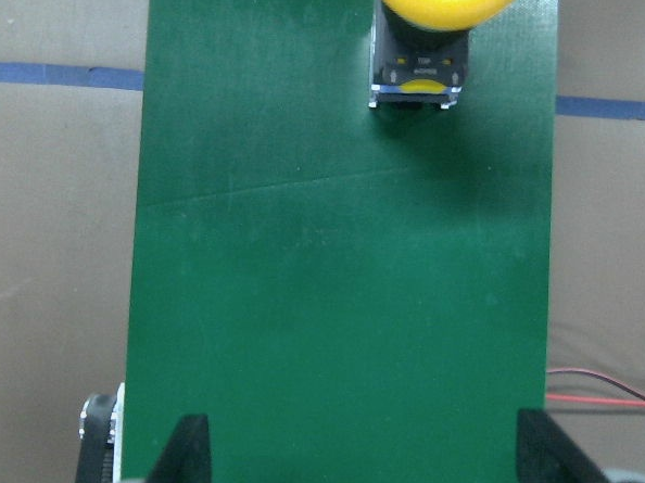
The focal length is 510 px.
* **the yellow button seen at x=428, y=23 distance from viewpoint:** 4.8 inches.
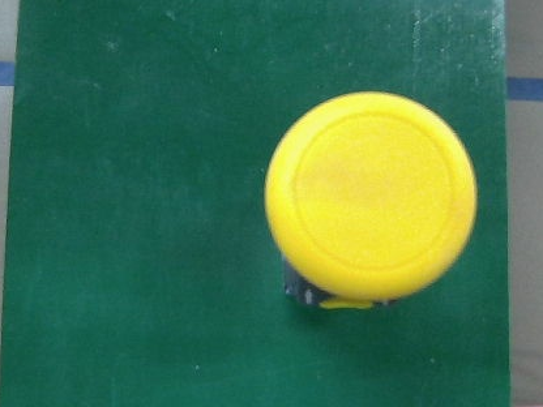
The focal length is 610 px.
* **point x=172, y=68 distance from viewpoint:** 7.2 inches.
